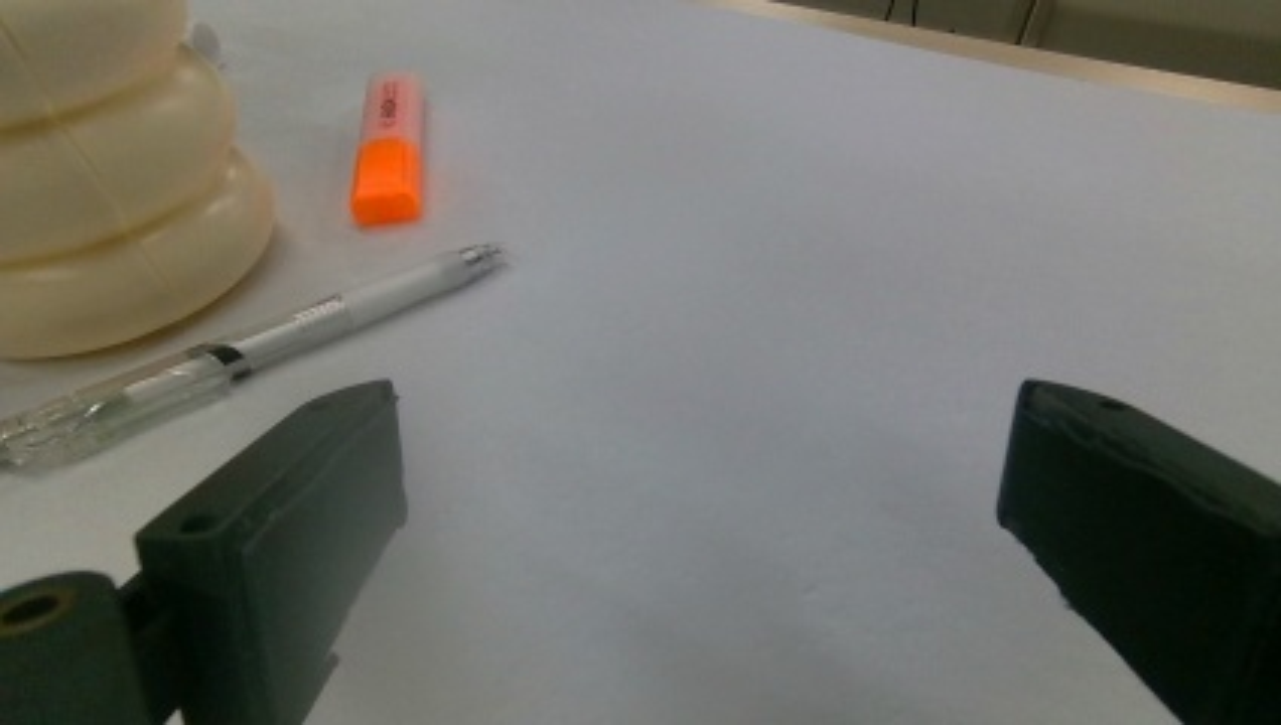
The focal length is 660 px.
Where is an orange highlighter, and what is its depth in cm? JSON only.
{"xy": [388, 155], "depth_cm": 25.0}
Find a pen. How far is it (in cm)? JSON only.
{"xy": [83, 421], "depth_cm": 17.1}
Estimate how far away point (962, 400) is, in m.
0.18
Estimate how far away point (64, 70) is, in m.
0.15
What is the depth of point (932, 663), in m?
0.13
